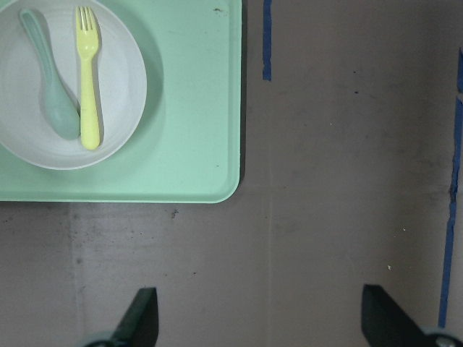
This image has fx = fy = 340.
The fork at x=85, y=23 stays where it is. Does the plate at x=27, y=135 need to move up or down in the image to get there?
up
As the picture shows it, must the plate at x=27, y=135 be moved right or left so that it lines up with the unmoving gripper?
right
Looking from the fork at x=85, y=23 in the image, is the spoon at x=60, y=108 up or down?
down
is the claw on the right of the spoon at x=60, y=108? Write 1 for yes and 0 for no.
1
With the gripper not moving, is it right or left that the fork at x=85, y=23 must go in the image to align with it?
right
